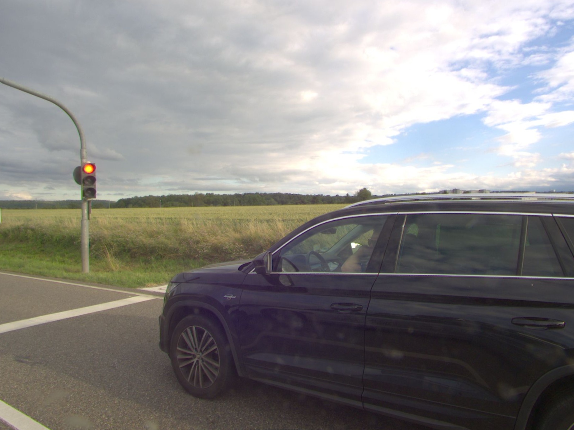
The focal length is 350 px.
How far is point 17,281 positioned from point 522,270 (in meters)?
11.2

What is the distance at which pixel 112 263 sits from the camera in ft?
40.1

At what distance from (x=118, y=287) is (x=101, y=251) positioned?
866cm

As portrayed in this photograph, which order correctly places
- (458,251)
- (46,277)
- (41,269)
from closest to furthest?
(458,251), (46,277), (41,269)

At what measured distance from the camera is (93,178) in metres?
11.3

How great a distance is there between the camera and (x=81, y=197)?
37.1ft

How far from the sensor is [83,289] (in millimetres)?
8109

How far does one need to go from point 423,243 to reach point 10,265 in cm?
1477

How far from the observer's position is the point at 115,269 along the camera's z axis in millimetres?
12119

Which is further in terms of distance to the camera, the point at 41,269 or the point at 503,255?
the point at 41,269

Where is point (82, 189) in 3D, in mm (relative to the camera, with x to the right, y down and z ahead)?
(-6648, -782, 11297)

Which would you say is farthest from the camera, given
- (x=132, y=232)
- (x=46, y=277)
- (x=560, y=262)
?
(x=132, y=232)

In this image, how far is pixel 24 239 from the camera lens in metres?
20.6

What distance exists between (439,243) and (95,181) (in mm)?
11680

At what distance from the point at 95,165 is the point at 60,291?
4811 millimetres

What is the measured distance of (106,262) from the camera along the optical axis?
47.8 ft

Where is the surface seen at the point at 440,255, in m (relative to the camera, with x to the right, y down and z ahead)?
(0.97, 0.25, 2.26)

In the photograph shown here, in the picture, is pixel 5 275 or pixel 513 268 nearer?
pixel 513 268

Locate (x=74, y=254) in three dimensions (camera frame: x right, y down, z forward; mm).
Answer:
(-9992, 1796, 16282)

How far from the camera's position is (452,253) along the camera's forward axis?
219 cm

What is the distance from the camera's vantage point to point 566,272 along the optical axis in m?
1.88

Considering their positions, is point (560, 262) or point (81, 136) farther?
point (81, 136)

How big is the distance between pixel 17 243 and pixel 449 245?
81.3ft
